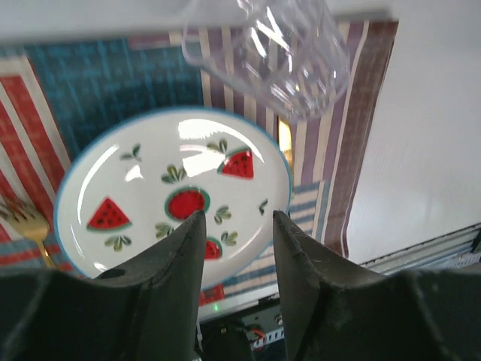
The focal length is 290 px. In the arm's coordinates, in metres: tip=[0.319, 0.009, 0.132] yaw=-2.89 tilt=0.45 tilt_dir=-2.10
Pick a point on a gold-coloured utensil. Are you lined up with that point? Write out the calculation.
Gold-coloured utensil: pixel (285, 143)
Spot straight below the gripper: (196, 137)
Error right in the image ≈ 0.086 m
Error up in the image ≈ -0.023 m
Image right, in the arm's axes = (cos(yaw), sin(yaw)) = (cos(-2.89), sin(-2.89)) = (-0.969, -0.249)
Image up, in the arm's axes = (-sin(yaw), cos(yaw)) = (0.249, -0.969)
Move = error right × image right + error up × image up = 0.086 × (-0.969, -0.249) + (-0.023) × (0.249, -0.969) = (-0.089, 0.001) m
Target = tip + move = (0.319, 0.009) + (-0.089, 0.001) = (0.230, 0.010) m
Distance to move = √((-0.089)² + 0.001²) = 0.089 m
Lined up (within 0.02 m)? 0.089 ≥ 0.02, so no
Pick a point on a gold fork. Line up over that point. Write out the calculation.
Gold fork: pixel (28, 224)
Spot straight below the gripper: (196, 137)
Error right in the image ≈ -0.140 m
Error up in the image ≈ -0.055 m
Image right, in the arm's axes = (cos(yaw), sin(yaw)) = (cos(-2.89), sin(-2.89)) = (-0.969, -0.249)
Image up, in the arm's axes = (-sin(yaw), cos(yaw)) = (0.249, -0.969)
Move = error right × image right + error up × image up = -0.140 × (-0.969, -0.249) + (-0.055) × (0.249, -0.969) = (0.122, 0.088) m
Target = tip + move = (0.319, 0.009) + (0.122, 0.088) = (0.441, 0.097) m
Distance to move = √(0.122² + 0.088²) = 0.150 m
Lined up before the move (within 0.02 m)? 0.150 ≥ 0.02, so no
